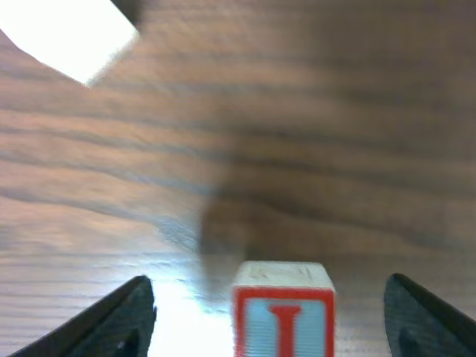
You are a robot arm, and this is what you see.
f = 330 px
lateral correction for the red-edged block located at (284, 290) (meters; positive means left)	-0.006
